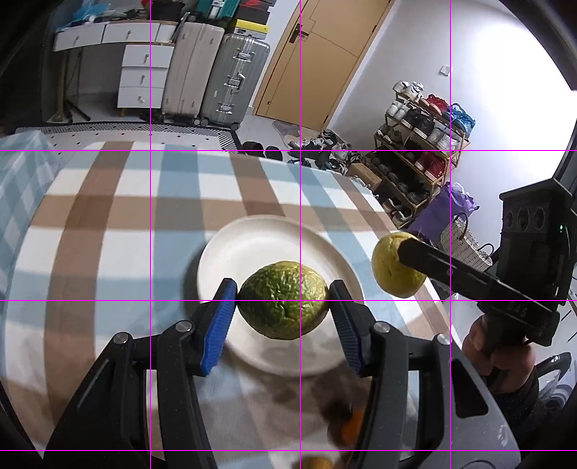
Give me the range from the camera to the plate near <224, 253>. 0.8ft
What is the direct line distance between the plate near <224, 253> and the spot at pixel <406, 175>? 5.6ft
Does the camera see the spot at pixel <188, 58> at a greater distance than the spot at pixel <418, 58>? no
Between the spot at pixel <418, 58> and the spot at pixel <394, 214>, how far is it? 5.1ft
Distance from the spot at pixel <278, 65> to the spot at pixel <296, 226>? 6.8ft
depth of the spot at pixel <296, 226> 1.0ft
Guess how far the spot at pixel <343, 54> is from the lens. 5.8ft
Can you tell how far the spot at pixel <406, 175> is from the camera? 5.0ft
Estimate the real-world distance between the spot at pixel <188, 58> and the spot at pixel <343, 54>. 5.3ft
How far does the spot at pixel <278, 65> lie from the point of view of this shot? 5.6ft
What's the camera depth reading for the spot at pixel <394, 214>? 5.0ft
